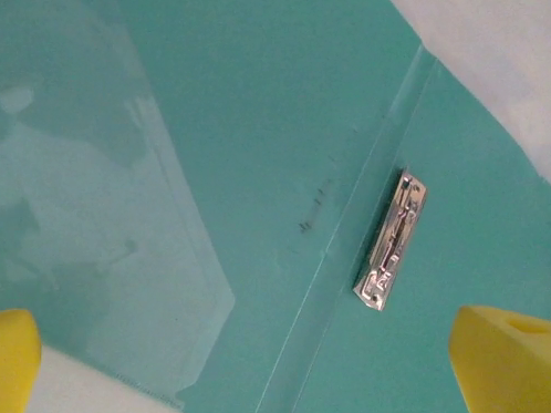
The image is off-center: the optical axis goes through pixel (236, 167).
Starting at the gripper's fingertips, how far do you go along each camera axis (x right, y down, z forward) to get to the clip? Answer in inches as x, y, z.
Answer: (4.0, 0.9, 7.8)
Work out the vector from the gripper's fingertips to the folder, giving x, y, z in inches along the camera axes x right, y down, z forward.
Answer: (0.2, -2.9, 6.5)
